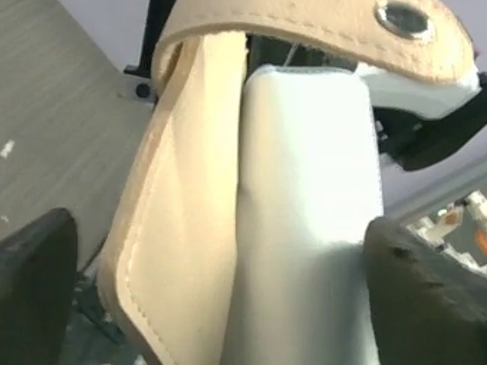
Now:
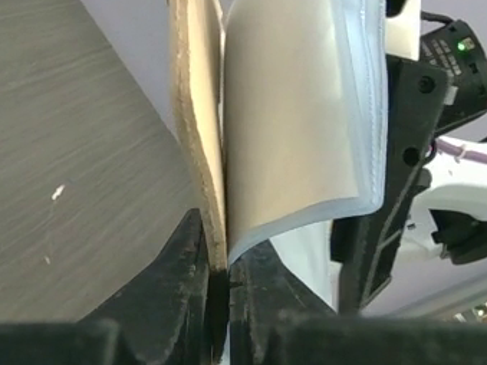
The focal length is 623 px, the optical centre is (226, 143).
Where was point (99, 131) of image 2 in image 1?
[44, 79]
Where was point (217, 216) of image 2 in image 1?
moved
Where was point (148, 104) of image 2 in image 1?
[93, 44]
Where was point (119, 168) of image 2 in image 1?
[70, 115]
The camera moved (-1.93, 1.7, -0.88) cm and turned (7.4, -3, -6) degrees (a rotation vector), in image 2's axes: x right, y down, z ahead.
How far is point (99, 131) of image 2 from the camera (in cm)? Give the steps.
Same point in image 1: (44, 79)
Lens distortion: small
With the camera's turn undone = (44, 79) rotated by (-7.4, 3, 6) degrees = (83, 143)
Shift in x = 83 − 99 = -16 px
Pixels from centre = 83 − 226 = -143 px
Depth = (focal length × move right − pixels from centre × move ahead) / shift = (623 × (-1.93) − (-143) × (-0.88)) / (-16) = (-1202.39 − 125.84) / (-16) = -1328.23 / (-16) = 83.0 cm
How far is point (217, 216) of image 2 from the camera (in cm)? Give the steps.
Same point in image 1: it moved, so can't triangulate
Depth ≈ 10.8 cm
